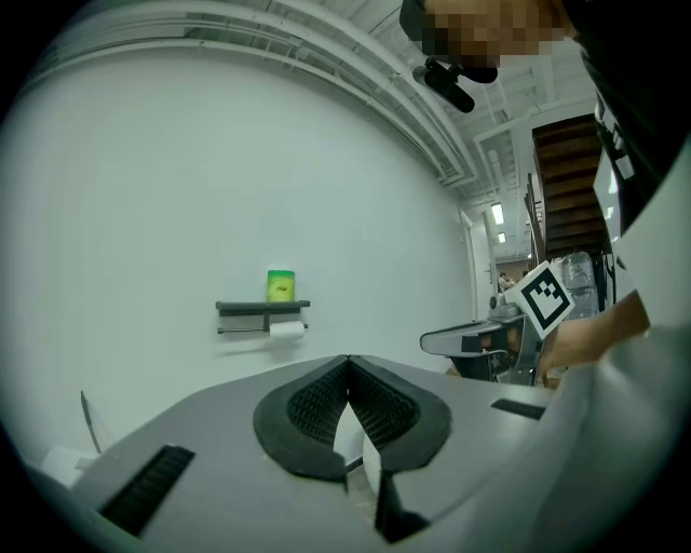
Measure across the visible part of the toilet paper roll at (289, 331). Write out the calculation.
Real size ≈ 11.1 cm
Edges: (270, 331), (305, 331)
Size in pixels = 305 − 270 = 35 px
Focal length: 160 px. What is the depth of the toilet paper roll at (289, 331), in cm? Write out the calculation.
Depth = focal length × real size / size in pixels = 160 × 11.1 / 35 = 50.7 cm
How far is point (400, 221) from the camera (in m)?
1.11
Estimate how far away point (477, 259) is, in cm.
283.9
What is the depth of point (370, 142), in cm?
104.5
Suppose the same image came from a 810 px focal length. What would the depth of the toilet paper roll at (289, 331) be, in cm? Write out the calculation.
Depth = focal length × real size / size in pixels = 810 × 11.1 / 35 = 256.9 cm
